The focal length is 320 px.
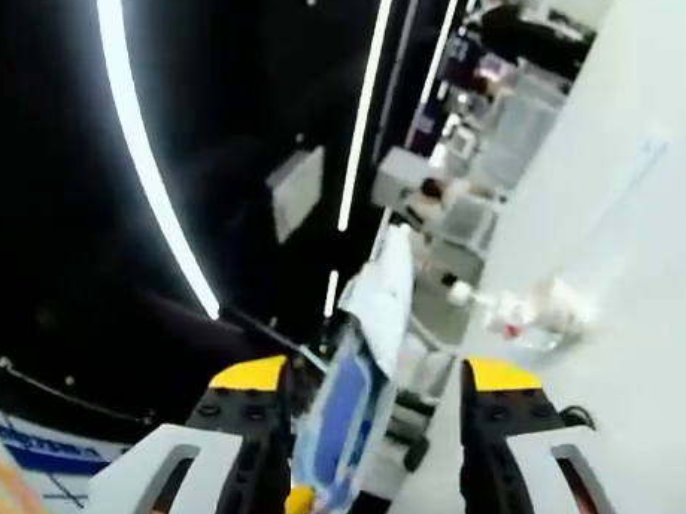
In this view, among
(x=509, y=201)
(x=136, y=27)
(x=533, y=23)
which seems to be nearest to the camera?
(x=509, y=201)

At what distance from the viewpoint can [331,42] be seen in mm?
2724

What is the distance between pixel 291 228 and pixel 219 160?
152.3cm

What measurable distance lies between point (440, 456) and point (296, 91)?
3.107 metres

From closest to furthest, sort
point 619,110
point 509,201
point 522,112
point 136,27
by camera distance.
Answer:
point 619,110 → point 522,112 → point 509,201 → point 136,27

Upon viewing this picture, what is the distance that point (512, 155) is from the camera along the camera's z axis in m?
1.009

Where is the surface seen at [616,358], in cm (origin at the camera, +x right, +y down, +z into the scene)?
(27.8, 11.9, 22.7)

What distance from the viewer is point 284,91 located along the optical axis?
8.730 feet

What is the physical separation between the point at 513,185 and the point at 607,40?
2.250ft

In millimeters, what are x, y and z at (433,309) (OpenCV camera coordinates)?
(1337, 803, 4600)

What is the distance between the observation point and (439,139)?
3.396 metres

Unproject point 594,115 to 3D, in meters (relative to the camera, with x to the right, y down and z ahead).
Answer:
(0.540, -0.290, 0.473)

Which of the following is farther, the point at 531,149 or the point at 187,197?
the point at 187,197

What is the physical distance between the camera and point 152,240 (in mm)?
2334

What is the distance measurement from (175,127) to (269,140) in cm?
111.3

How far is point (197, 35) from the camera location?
1.601 metres

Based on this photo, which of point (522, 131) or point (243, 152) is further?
point (243, 152)

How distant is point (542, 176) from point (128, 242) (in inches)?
105.65

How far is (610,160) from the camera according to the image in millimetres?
372

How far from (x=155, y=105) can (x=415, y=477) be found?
2.345m

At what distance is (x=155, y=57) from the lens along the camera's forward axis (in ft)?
4.802

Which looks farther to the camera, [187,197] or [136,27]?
[187,197]

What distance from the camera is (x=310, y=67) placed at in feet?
8.978
